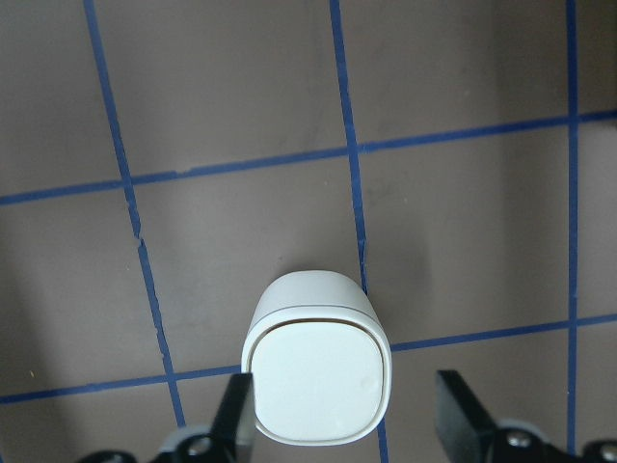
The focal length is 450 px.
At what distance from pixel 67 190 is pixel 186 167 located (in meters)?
0.131

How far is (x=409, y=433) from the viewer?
55.1 cm

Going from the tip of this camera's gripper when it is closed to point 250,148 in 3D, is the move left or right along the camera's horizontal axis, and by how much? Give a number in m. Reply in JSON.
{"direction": "left", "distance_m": 0.078}

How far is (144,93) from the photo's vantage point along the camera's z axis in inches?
17.70

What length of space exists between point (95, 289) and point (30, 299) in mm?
77

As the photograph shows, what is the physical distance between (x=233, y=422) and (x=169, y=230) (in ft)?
1.277

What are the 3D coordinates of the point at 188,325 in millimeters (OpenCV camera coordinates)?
(-145, 112, 514)

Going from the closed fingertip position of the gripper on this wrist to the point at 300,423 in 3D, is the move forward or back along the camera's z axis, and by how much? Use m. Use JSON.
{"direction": "forward", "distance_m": 0.229}

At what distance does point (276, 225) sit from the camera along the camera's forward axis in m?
0.487

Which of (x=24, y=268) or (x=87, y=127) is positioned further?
(x=24, y=268)

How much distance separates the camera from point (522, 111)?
0.462m

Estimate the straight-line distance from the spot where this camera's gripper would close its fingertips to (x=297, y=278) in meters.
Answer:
0.309

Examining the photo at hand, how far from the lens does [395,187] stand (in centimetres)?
47.9

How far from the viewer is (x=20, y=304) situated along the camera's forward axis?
504 millimetres

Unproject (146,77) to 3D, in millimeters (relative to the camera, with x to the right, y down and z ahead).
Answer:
(-169, -151, 446)

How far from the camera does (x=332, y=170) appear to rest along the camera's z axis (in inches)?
18.61

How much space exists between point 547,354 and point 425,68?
36.2 centimetres

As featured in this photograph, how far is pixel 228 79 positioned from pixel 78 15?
15.4cm

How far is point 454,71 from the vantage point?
0.451m

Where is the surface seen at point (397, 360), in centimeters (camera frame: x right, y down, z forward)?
(9.9, 15.6, 52.7)

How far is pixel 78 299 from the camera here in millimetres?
504

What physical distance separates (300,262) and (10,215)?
12.48 inches

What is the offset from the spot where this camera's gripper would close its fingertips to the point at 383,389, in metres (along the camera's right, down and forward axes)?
(0.049, 0.080, 0.228)

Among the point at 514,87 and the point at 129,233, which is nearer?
the point at 514,87

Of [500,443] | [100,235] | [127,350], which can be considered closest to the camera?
[500,443]

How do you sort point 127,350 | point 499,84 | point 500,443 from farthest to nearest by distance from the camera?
point 127,350, point 499,84, point 500,443
